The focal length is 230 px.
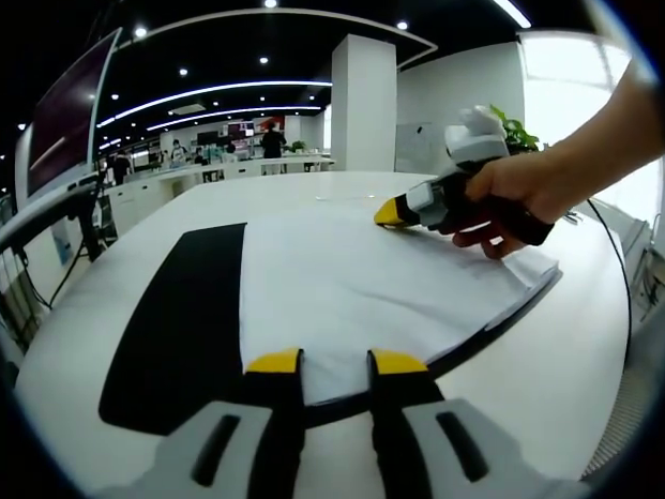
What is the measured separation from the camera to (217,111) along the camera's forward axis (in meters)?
5.003

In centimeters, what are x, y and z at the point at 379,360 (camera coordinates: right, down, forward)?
(2.2, 5.3, 9.7)

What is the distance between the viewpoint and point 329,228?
300 millimetres

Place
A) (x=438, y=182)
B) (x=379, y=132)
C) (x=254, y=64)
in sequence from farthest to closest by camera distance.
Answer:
1. (x=254, y=64)
2. (x=379, y=132)
3. (x=438, y=182)

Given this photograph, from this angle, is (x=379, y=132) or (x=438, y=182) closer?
(x=438, y=182)

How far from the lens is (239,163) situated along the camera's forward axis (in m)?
2.379

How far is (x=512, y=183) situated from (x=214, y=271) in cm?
29.8

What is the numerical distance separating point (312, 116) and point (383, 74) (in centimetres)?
437.2

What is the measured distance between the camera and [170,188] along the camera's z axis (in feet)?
6.769

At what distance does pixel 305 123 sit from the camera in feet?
19.952

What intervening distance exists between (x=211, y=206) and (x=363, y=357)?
1.608 feet

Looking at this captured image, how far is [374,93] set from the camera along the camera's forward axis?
2385mm

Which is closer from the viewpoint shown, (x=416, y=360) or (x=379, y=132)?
(x=416, y=360)

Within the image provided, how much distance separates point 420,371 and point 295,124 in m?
7.187

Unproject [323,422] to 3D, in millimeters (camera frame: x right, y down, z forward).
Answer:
(-4, 83, 85)

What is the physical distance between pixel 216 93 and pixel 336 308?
6464 mm

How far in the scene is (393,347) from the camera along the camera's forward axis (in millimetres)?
122

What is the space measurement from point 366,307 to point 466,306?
3.04 inches

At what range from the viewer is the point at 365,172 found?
3.419 ft

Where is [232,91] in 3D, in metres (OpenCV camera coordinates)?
(-2.620, -4.122, 4.398)

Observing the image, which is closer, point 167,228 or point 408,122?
point 167,228

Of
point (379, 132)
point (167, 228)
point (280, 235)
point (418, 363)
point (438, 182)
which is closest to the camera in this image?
point (418, 363)

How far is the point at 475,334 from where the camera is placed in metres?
0.129
